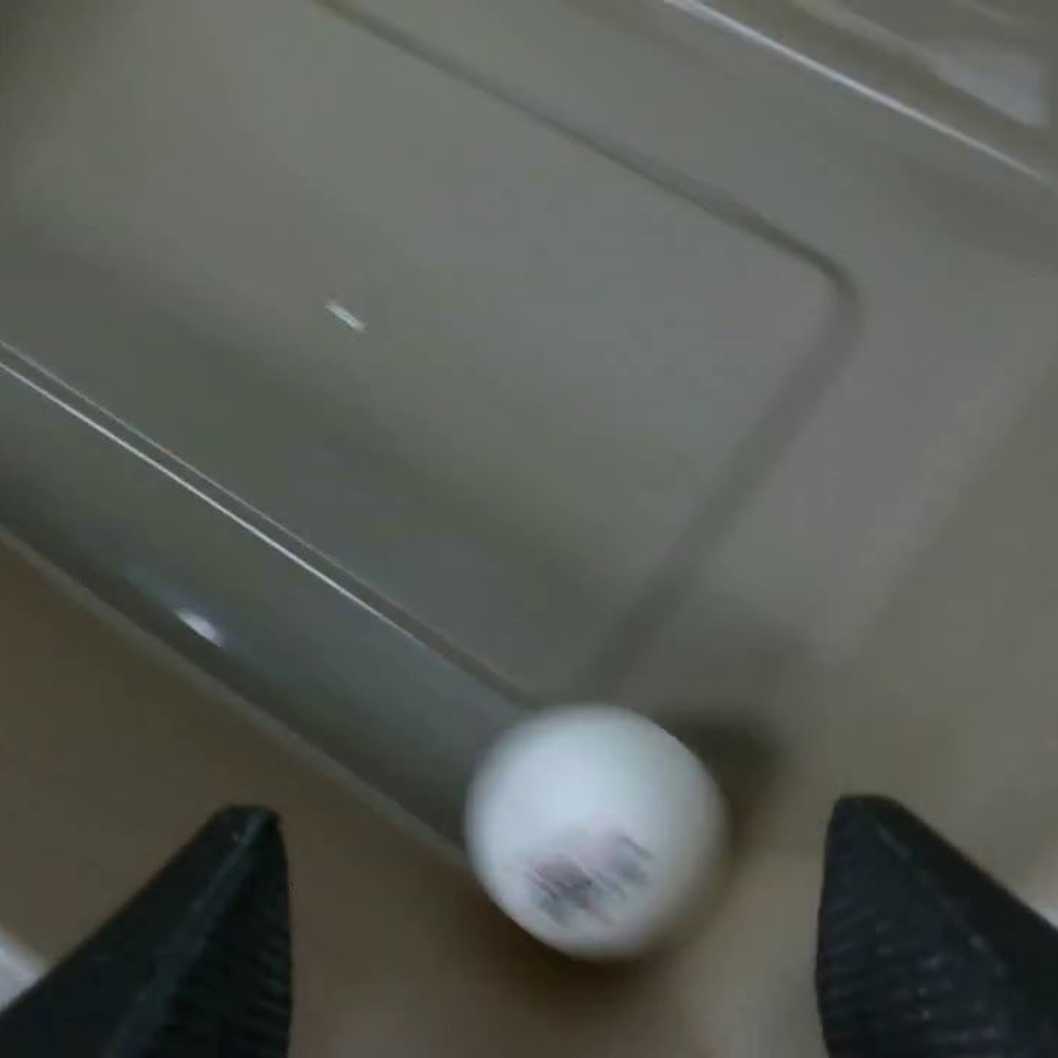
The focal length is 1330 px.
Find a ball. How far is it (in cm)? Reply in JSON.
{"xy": [597, 805], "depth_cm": 21.1}
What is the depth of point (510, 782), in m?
0.221
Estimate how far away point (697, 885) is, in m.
0.215
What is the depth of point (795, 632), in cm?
24.1
